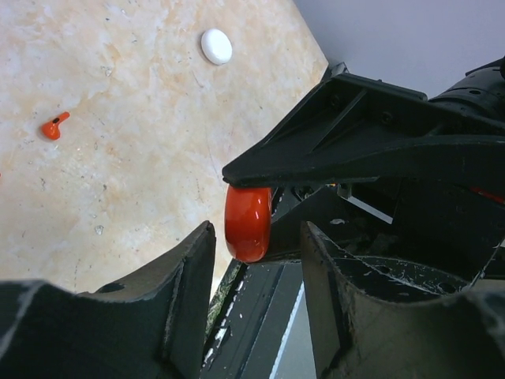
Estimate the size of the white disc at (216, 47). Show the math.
True size ≈ 4.8 cm
Edge pixels: (208, 30), (224, 62)
Size in the image = √((224 - 208)² + (62 - 30)²) = 36 px
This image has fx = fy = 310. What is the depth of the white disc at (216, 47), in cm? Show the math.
Depth = focal length · true size / size in the image = 310 · 4.8 / 36 = 41.3 cm
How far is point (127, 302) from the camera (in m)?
0.054
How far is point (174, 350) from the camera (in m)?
0.079
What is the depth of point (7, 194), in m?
0.257
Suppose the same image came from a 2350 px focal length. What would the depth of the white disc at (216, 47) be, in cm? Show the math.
Depth = focal length · true size / size in the image = 2350 · 4.8 / 36 = 313.3 cm
